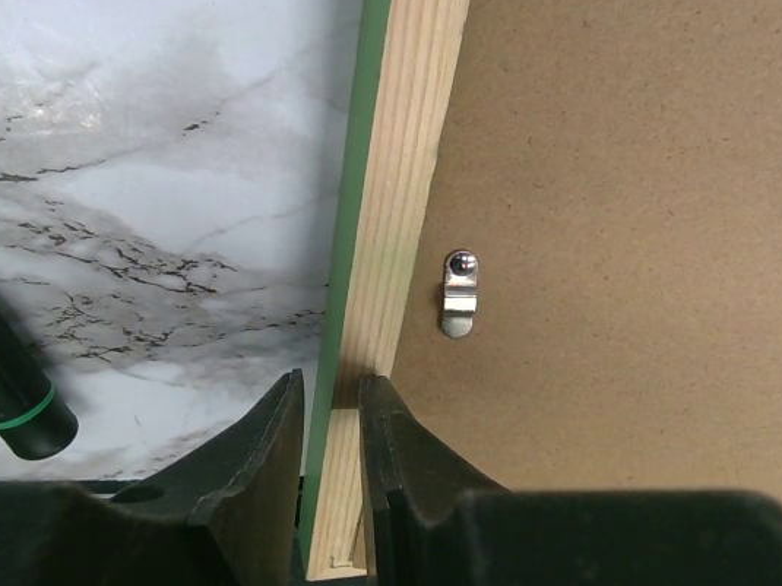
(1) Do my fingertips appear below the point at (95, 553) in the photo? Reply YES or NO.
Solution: NO
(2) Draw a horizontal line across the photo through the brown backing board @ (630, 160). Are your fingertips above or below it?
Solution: below
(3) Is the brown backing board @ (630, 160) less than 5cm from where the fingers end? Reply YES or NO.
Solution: NO
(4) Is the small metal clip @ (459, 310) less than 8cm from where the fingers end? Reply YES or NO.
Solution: YES
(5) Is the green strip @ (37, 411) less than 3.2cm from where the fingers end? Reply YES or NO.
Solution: NO
